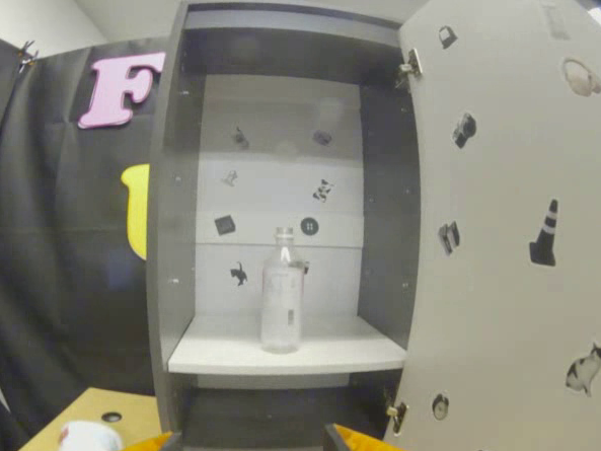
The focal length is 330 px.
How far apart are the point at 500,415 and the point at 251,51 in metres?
0.741

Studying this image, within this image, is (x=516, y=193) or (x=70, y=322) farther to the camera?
(x=70, y=322)

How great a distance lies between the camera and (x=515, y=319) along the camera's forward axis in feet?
0.823

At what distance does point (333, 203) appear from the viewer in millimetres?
735

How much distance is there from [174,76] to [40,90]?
0.894 meters

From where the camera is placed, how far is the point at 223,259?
2.260 ft

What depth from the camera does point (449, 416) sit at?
294mm

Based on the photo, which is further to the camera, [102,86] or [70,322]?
[102,86]

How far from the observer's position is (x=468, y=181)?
0.353 meters

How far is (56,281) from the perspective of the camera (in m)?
0.737

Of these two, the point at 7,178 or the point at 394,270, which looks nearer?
the point at 394,270

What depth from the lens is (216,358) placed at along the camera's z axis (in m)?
0.410

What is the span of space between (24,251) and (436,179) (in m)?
1.062

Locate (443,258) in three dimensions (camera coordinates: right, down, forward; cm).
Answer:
(19.0, 4.3, 39.8)

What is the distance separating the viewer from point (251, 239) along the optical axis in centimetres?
70.1

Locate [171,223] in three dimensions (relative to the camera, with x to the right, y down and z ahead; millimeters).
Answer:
(-187, -7, 448)

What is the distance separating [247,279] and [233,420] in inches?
13.57
